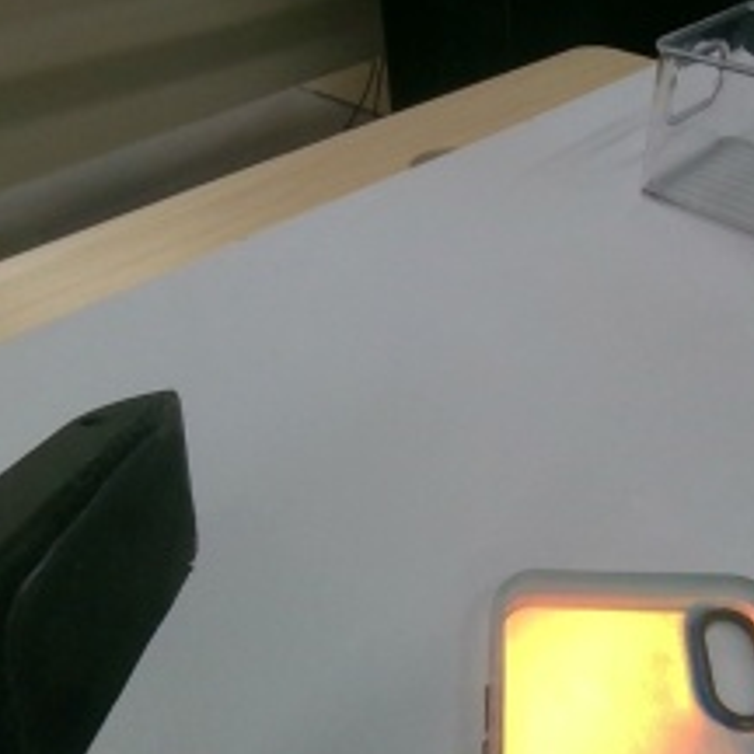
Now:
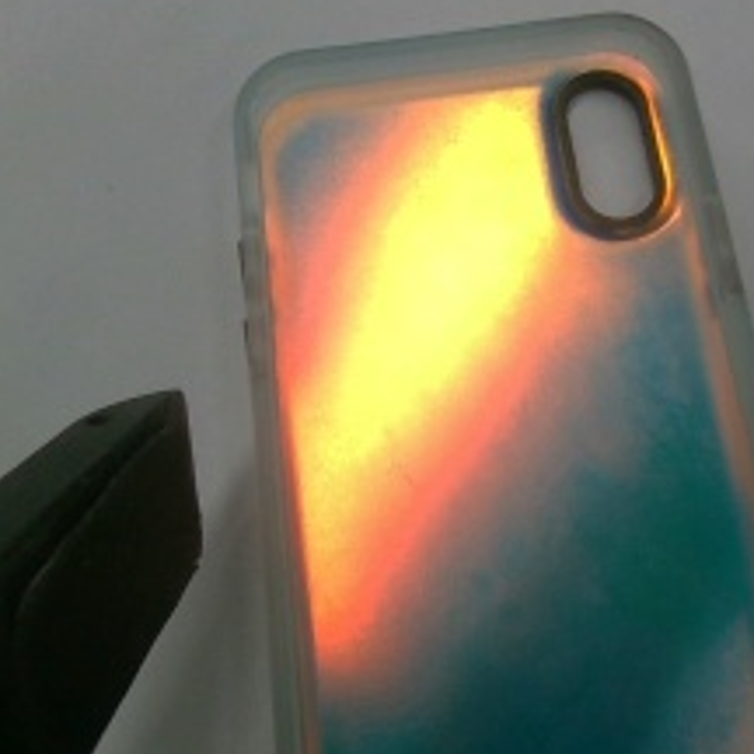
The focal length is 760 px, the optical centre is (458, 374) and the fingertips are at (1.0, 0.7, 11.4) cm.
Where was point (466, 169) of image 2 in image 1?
[636, 661]
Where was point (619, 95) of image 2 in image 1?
[740, 627]
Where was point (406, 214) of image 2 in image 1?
[594, 687]
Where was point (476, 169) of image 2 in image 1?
[643, 663]
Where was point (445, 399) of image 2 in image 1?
out of view
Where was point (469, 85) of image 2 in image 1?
[640, 605]
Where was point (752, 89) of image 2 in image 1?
out of view
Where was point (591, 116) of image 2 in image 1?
[721, 639]
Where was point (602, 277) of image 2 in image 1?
out of view
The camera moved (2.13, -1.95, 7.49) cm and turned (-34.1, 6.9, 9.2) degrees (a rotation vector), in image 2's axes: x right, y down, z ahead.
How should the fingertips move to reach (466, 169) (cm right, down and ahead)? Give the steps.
In image 1: (636, 661)
Lens distortion: small
Without the rotation = (636, 661) rotated by (34.1, -6.9, -9.2) degrees = (541, 170)
Disparity in x = 541 − 466 = 75 px
Pixels from centre = 541 − 458 = 83 px
Depth = (focal length × move right − pixels from centre × move ahead) ÷ disparity = (760 × 2.13 − 83 × 7.49) ÷ 75 = (1618.8 − 621.67) ÷ 75 = 997.13 ÷ 75 = 13.3 cm
Right of the camera = (x − centre x) × depth ÷ focal length = (466 − 458) × 13.3 ÷ 760 = 0.1 cm
Down from the camera = (y − centre y) × depth ÷ focal length = (169 − 374) × 13.3 ÷ 760 = -3.6 cm
From the fingertips = (right, down, depth) − fingertips = (0.1, -3.6, 13.3) − (1.0, 0.7, 11.4) = (-0.9, -4.3, 1.9) cm
Between the fingers? no
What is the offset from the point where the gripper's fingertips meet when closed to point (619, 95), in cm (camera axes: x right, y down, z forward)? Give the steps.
In image 1: (740, 627)
Lens distortion: small, but there's too little parallax to triangulate reliably
Depth by eye ≈ 13.5 cm
Right of the camera = (x − centre x) × depth ÷ focal length = (619 − 458) × 13.5 ÷ 760 = 2.9 cm
Down from the camera = (y − centre y) × depth ÷ focal length = (95 − 374) × 13.5 ÷ 760 = -5.0 cm
From the fingertips = (right, down, depth) − fingertips = (2.9, -5.0, 13.5) − (1.0, 0.7, 11.4) = (1.9, -5.7, 2.1) cm
Between the fingers? no
